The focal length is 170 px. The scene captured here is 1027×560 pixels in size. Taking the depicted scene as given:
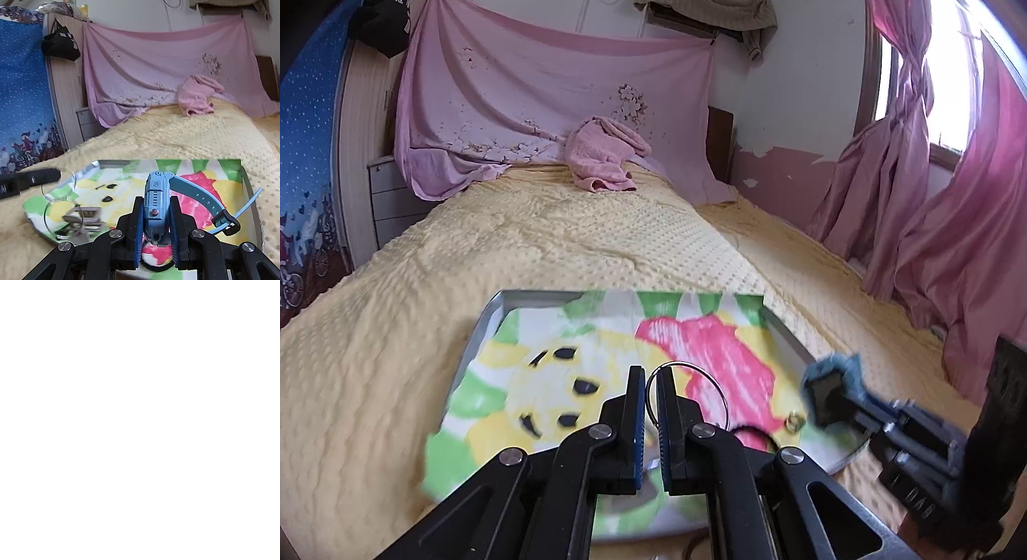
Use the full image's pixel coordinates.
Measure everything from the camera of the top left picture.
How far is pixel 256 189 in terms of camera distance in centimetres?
23.6

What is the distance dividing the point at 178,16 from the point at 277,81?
118.0 centimetres

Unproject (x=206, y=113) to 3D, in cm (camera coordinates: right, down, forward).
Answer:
(37.6, -15.8, 90.2)

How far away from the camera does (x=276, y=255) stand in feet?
0.356

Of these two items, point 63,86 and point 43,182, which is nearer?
point 43,182

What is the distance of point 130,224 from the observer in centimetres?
8.0

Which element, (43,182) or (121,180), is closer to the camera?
(43,182)

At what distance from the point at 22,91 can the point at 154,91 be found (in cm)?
101.2

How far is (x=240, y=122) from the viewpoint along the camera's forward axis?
2.235 feet

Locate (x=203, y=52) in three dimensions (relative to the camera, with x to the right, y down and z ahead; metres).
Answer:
(0.572, -0.847, 1.349)

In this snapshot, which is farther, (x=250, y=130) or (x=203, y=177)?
(x=250, y=130)

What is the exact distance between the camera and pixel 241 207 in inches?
8.21

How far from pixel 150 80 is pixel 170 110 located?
0.407m

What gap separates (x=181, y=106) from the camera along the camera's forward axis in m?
1.082

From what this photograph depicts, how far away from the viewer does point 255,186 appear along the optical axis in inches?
9.66

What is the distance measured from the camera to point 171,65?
1439 mm

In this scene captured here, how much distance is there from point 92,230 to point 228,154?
366 millimetres
